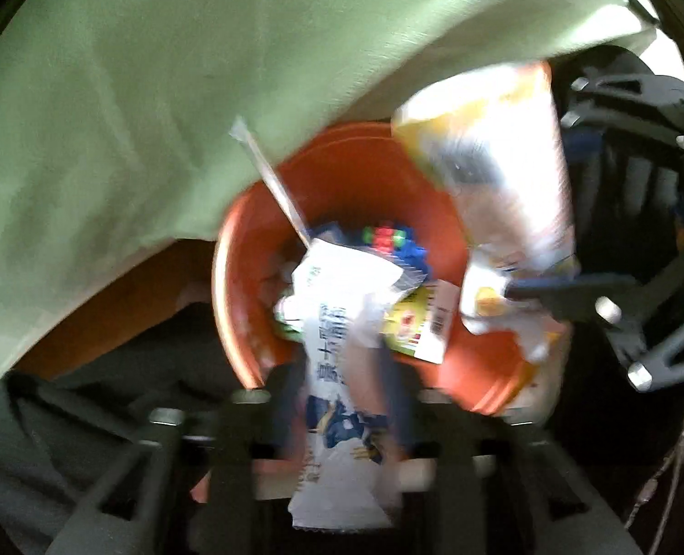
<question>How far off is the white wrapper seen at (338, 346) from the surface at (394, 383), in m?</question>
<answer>Roughly 0.031 metres</answer>
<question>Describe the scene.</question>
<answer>A round orange container holding several colorful items is seen from above, with green fabric and dark cloth around it. Black gripper fingers are at the bottom, near a white package with blue printing. Another black gripper at the right is by a blurry white and yellow package.</answer>
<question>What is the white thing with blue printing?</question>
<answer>It looks like a plastic wrapper or packet with blue characters on it.</answer>
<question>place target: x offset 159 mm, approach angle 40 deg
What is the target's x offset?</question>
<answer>159 mm</answer>
